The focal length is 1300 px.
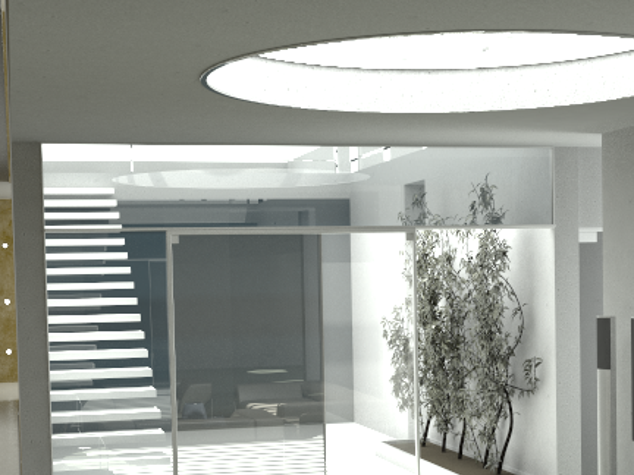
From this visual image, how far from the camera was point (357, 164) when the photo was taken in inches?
370

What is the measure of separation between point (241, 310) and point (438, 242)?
3723 millimetres

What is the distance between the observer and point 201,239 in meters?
9.09

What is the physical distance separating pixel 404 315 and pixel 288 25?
467 cm

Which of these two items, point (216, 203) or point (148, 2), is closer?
point (148, 2)

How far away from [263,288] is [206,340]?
0.55 m

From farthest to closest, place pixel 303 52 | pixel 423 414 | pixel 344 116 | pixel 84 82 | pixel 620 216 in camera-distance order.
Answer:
pixel 423 414, pixel 620 216, pixel 344 116, pixel 303 52, pixel 84 82

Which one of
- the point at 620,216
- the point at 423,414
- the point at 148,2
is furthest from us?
the point at 423,414

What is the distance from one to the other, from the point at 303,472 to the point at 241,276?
1467mm

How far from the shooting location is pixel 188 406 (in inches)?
355

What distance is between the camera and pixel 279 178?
9.27 metres

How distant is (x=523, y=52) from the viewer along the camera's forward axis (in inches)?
285

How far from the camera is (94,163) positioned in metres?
8.99

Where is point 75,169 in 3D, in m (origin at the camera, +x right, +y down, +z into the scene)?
(-1.63, -0.45, 8.96)

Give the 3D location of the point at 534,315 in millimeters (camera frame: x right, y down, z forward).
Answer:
(1702, 611, 10089)

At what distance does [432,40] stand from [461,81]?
0.74 metres

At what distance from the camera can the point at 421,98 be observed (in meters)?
7.55

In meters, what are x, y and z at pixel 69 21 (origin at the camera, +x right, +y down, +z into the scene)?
(-0.89, -0.78, 4.86)

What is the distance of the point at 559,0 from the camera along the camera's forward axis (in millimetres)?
4600

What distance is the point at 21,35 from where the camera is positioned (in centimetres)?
513

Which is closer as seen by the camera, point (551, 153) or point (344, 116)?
point (344, 116)

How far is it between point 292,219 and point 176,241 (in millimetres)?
842

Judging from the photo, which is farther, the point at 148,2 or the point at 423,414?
the point at 423,414
